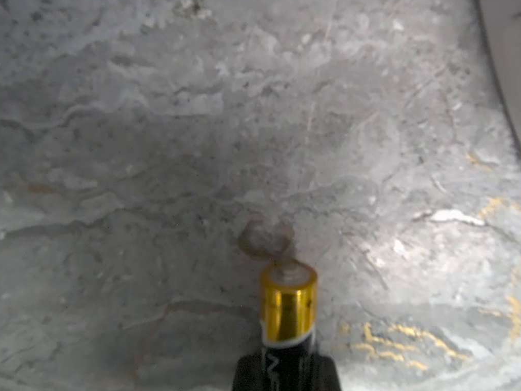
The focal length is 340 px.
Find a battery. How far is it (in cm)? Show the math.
Position in the image: (289, 280)
Opposite edges: (262, 362), (311, 362)
Span in the image = 311 - 262 = 49 px
True span ≈ 1.2 cm
Distance from the camera = focal length · true span / span in the image = 340 · 1.2 / 49 = 8.3 cm
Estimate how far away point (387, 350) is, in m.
0.100
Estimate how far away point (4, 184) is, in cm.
8.5
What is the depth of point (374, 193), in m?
0.088
